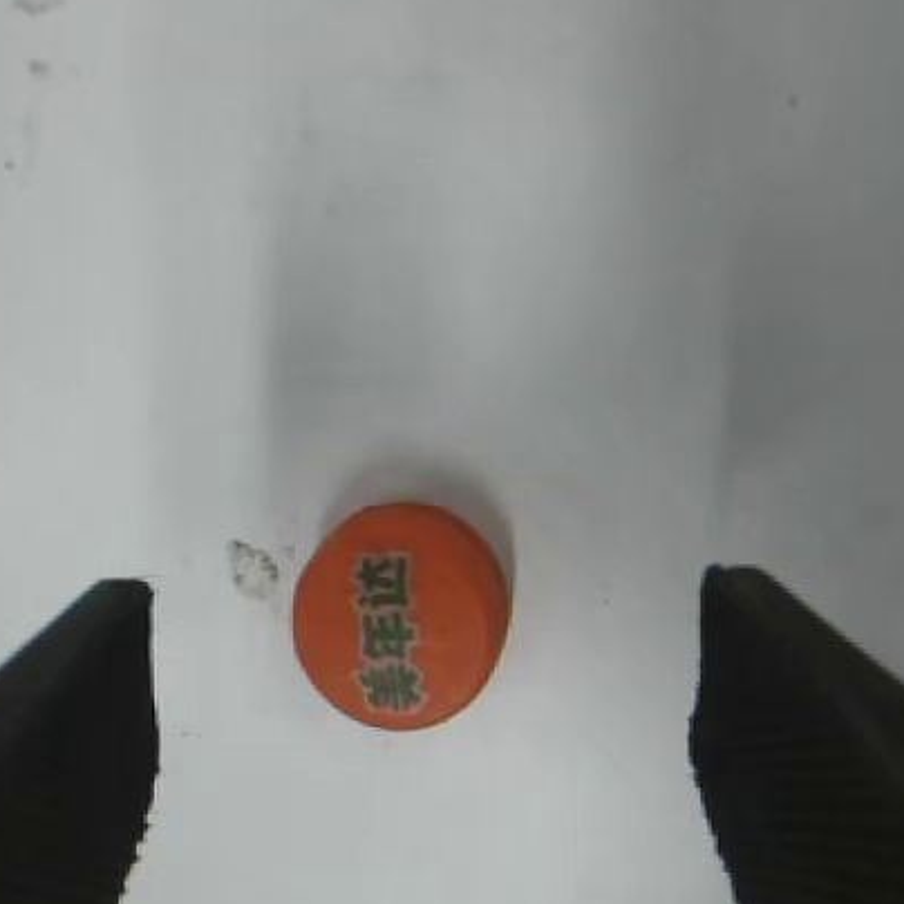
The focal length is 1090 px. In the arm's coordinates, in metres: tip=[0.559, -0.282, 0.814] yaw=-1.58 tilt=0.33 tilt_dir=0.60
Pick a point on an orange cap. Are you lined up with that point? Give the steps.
Orange cap: at (401, 598)
Spot straight below the gripper: (457, 600)
Gap right in the picture ≈ -0.007 m
Gap up in the picture ≈ 0.001 m
Picture right, in the arm's axes = (cos(yaw), sin(yaw)) = (cos(-1.58), sin(-1.58)) = (-0.009, -1.000)
Picture up, in the arm's axes = (-sin(yaw), cos(yaw)) = (1.000, -0.009)
Move = gap right * picture right + gap up * picture up = -0.007 * (-0.009, -1.000) + 0.001 * (1.000, -0.009) = (0.001, 0.007) m
Goal = tip + move = (0.559, -0.282) + (0.001, 0.007) = (0.560, -0.275) m
Length of the move = sqrt(0.001^2 + 0.007^2) = 0.007 m
Lined up (within 0.02 m)? 0.007 < 0.02, so yes
